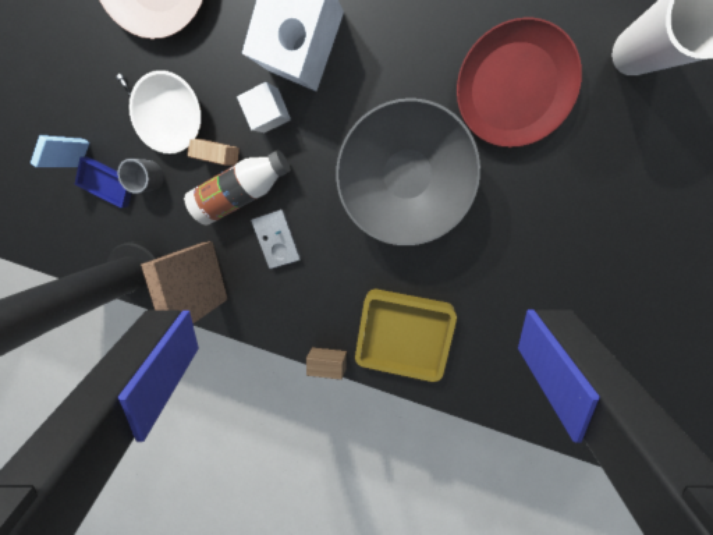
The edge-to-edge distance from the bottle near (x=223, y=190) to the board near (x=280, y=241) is 22 mm.
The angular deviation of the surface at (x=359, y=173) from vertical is 43°.
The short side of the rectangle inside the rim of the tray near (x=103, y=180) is 36 mm.
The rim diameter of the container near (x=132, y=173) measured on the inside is 40 mm.
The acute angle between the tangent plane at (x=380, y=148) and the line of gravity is 49°.
